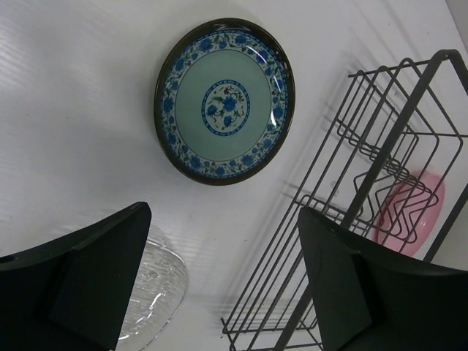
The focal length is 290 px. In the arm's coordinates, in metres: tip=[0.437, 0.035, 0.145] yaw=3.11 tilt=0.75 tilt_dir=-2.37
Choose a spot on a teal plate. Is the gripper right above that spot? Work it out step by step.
Teal plate: at (225, 102)
Going straight down, the gripper lands at: (146, 151)
Gap right in the picture: about 0.079 m
Gap up in the picture: about 0.039 m
Picture right, in the arm's axes = (cos(yaw), sin(yaw)) = (cos(3.11), sin(3.11)) = (-1.000, 0.032)
Picture up, in the arm's axes = (-sin(yaw), cos(yaw)) = (-0.032, -1.000)
Move = gap right * picture right + gap up * picture up = 0.079 * (-1.000, 0.032) + 0.039 * (-0.032, -1.000) = (-0.080, -0.036) m
Target = tip + move = (0.437, 0.035) + (-0.080, -0.036) = (0.357, -0.001) m
Distance to move = sqrt((-0.080)^2 + (-0.036)^2) = 0.088 m
Lined up (within 0.02 m)? 0.088 >= 0.02, so no
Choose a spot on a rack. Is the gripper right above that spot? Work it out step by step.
Rack: at (398, 135)
Going straight down, the gripper lands at: (146, 151)
Gap right in the picture: about 0.191 m
Gap up in the picture: about 0.014 m
Picture right, in the arm's axes = (cos(yaw), sin(yaw)) = (cos(3.11), sin(3.11)) = (-1.000, 0.032)
Picture up, in the arm's axes = (-sin(yaw), cos(yaw)) = (-0.032, -1.000)
Move = gap right * picture right + gap up * picture up = 0.191 * (-1.000, 0.032) + 0.014 * (-0.032, -1.000) = (-0.191, -0.008) m
Target = tip + move = (0.437, 0.035) + (-0.191, -0.008) = (0.246, 0.027) m
Distance to move = sqrt((-0.191)^2 + (-0.008)^2) = 0.191 m
Lined up (within 0.02 m)? 0.191 >= 0.02, so no
